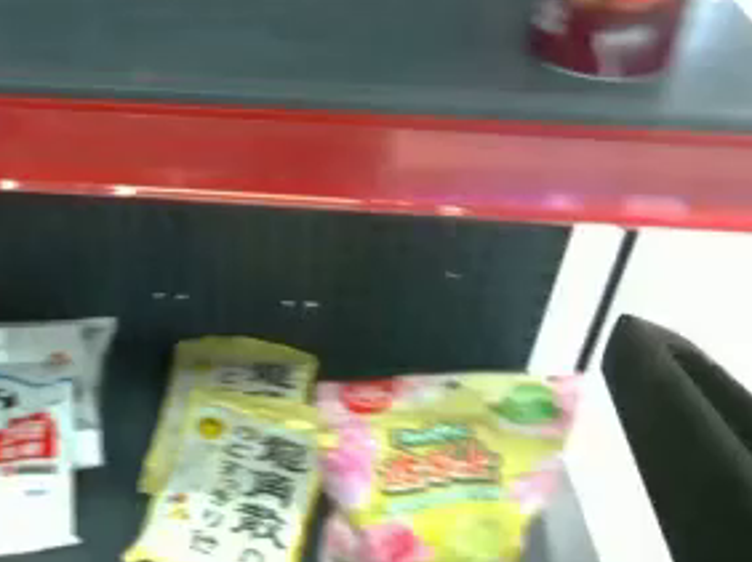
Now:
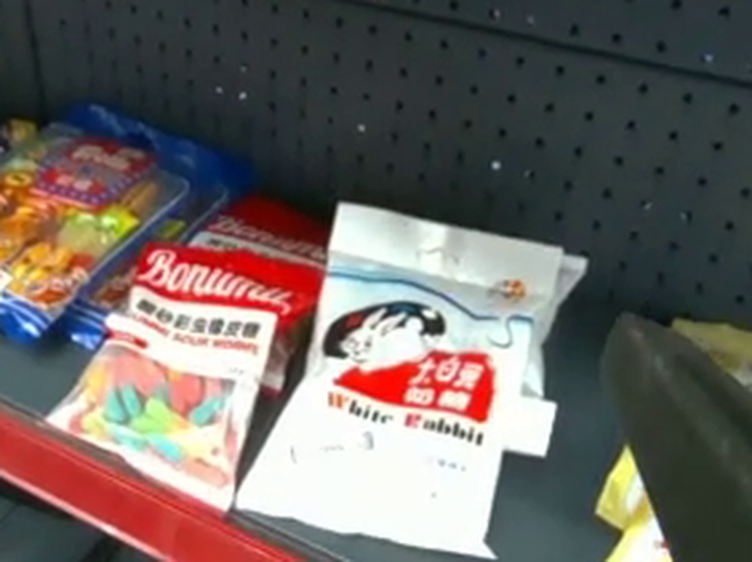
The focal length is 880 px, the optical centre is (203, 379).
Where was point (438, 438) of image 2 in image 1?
[27, 477]
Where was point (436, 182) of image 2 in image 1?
[2, 288]
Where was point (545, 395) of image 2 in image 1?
[97, 423]
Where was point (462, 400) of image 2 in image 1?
[36, 447]
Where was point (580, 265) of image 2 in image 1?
[110, 322]
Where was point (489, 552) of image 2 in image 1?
[78, 539]
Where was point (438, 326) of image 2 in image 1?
[12, 400]
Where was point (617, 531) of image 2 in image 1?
[149, 497]
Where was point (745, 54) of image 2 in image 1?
hidden
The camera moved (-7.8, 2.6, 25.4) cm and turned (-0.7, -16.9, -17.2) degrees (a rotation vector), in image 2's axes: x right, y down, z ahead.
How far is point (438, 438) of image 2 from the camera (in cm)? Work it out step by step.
Same point in image 1: (27, 477)
Lens distortion: small
Corrected for the turn = (27, 477) rotated by (0.7, 16.9, 17.2) degrees = (266, 448)
Shift in x = 266 - 438 = -172 px
Pixels from centre = 266 - 203 = 63 px
Depth = (focal length × move right - pixels from centre × move ahead) / shift = (880 × (-7.8) - 63 × 25.4) / (-172) = (-6864 - 1600.2) / (-172) = -8464.2 / (-172) = 49.2 cm
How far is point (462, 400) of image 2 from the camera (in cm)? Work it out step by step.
Same point in image 1: (36, 447)
Lens distortion: small
Corrected for the turn = (36, 447) rotated by (0.7, 16.9, 17.2) degrees = (283, 422)
Shift in x = 283 - 462 = -179 px
Pixels from centre = 283 - 203 = 80 px
Depth = (focal length × move right - pixels from centre × move ahead) / shift = (880 × (-7.8) - 80 × 25.4) / (-179) = (-6864 - 2032) / (-179) = -8896 / (-179) = 49.7 cm
